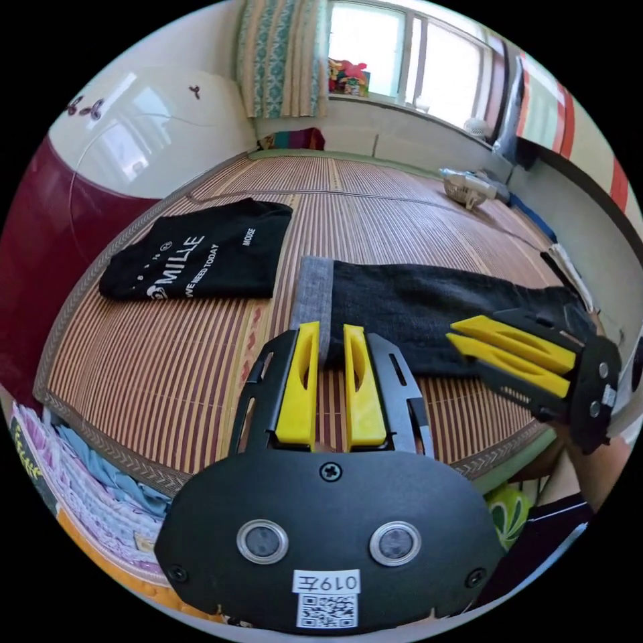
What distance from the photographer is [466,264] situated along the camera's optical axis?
479 mm

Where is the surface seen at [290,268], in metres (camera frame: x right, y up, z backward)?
(-0.084, 0.132, -0.430)

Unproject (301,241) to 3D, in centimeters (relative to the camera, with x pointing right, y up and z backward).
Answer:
(-6.8, 23.4, -49.9)

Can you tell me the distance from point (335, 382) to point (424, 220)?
2.351 ft

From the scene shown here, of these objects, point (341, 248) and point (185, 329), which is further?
point (341, 248)

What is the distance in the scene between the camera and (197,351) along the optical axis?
0.293 m

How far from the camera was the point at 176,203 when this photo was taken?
0.604 meters

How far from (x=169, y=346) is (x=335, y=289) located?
344 millimetres

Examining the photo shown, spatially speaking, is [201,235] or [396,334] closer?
[396,334]

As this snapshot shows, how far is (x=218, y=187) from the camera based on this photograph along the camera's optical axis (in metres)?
0.805

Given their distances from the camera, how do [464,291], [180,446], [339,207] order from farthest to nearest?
[339,207], [464,291], [180,446]

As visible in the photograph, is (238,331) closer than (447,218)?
Yes

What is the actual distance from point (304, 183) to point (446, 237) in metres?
0.736

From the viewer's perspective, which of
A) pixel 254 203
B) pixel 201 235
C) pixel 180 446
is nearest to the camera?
pixel 180 446

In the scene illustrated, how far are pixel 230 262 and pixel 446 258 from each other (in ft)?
1.986

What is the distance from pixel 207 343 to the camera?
305 millimetres

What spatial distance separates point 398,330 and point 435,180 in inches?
78.24

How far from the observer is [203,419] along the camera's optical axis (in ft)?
0.756

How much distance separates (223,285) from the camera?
354mm

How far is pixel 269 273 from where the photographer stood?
379 millimetres

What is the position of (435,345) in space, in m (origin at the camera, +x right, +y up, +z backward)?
(0.204, -0.039, -0.317)

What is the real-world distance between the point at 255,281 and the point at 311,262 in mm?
122

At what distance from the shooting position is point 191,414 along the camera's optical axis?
0.230 meters
